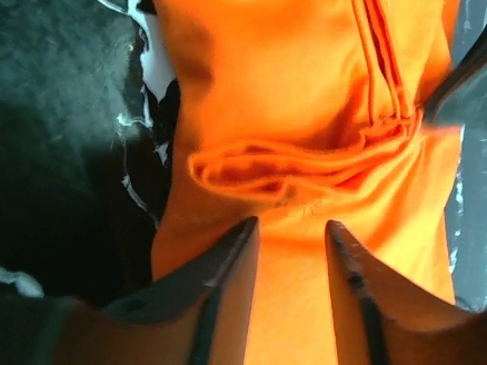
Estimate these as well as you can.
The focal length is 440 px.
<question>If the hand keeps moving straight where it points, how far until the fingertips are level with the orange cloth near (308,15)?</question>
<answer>Around 50 mm to go.</answer>
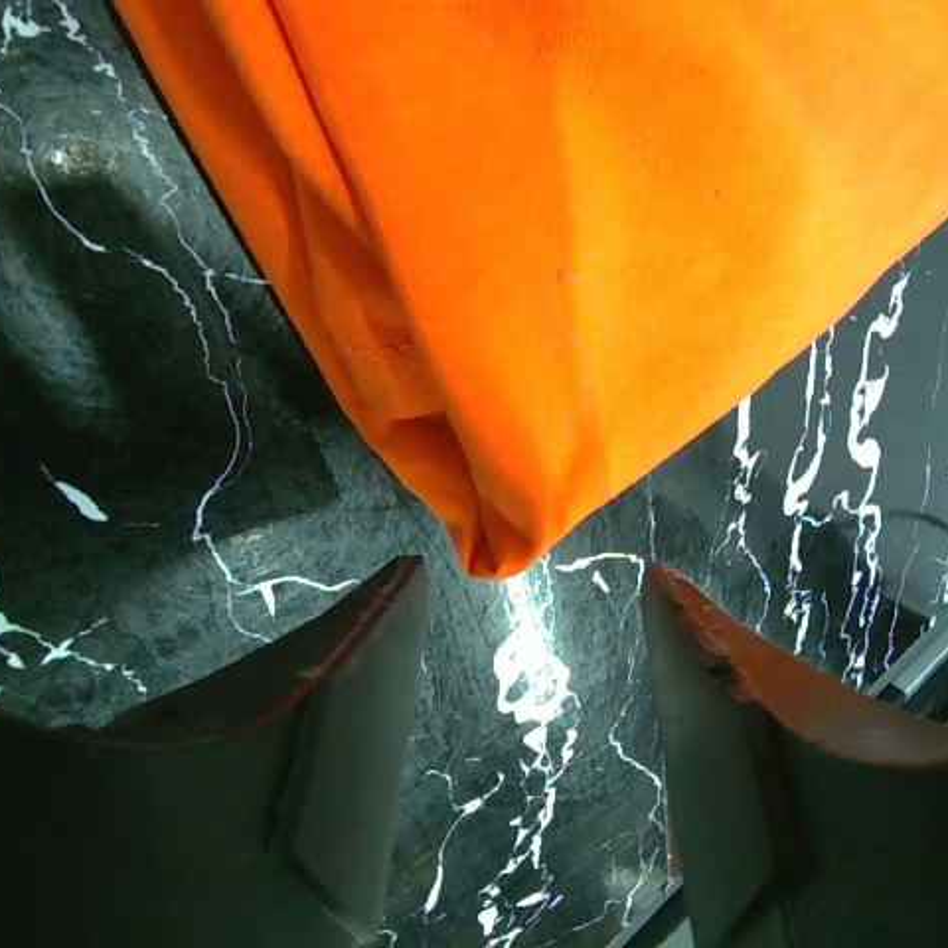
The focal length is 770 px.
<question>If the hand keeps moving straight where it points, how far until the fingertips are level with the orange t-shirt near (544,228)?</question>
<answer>Around 28 mm to go.</answer>
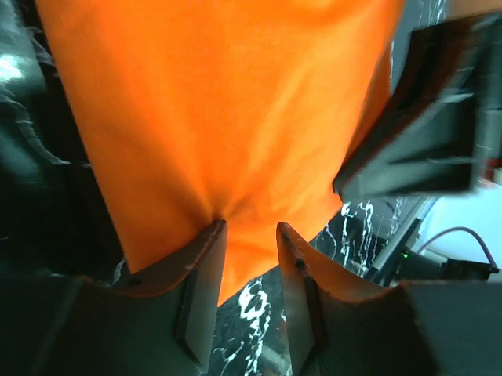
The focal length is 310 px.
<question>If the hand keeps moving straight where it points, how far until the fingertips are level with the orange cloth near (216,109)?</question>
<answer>Around 26 mm to go.</answer>
